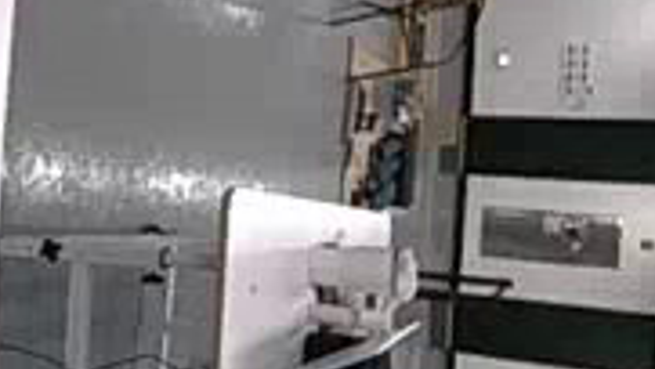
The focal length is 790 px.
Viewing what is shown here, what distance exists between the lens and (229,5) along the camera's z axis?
2921 millimetres

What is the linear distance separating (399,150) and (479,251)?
3708 millimetres

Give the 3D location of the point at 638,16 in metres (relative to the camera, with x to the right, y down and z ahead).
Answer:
(3.042, -1.701, 8.644)

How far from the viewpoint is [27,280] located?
1748mm

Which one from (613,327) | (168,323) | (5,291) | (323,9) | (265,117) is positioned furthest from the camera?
(613,327)

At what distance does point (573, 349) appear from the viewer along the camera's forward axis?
9.02 metres

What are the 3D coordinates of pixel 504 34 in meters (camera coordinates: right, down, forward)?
(1.837, -1.624, 8.982)

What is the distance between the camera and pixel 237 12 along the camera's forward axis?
300.5 centimetres

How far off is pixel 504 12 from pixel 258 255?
819.4cm

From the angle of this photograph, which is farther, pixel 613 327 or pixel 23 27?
pixel 613 327

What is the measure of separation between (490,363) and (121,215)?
7622 millimetres

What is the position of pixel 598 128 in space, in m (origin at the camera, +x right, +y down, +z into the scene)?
(2.716, -0.584, 8.811)

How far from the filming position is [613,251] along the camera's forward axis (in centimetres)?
886.5

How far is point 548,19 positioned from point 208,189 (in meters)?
6.82

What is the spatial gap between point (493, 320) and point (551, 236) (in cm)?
110.7

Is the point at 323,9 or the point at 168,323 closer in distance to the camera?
the point at 168,323

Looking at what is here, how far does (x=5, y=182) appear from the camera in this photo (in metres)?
1.71

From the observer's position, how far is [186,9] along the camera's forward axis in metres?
2.58

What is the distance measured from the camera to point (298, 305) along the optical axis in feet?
4.82

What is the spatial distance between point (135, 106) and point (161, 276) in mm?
1107

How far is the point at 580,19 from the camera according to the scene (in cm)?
878.3

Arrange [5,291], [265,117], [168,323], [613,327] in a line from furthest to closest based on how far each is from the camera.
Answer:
1. [613,327]
2. [265,117]
3. [168,323]
4. [5,291]

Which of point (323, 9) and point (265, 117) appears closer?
point (265, 117)
